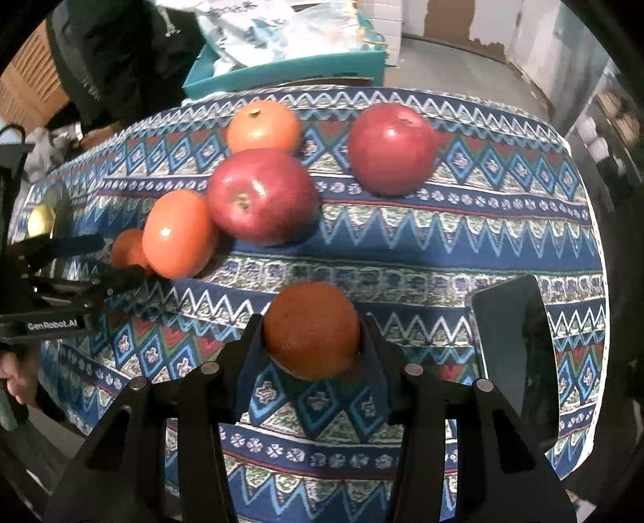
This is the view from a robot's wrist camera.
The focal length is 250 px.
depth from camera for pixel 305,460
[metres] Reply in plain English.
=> It's roughly 0.124 m from the lens.
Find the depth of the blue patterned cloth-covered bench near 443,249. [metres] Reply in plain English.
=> About 0.174 m.
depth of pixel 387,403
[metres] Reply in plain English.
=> Looks like 0.065 m.
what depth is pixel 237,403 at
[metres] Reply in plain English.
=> 0.066 m, roughly.
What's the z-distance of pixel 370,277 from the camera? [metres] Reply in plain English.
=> I'd say 0.177 m.
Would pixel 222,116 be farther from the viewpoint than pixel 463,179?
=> yes
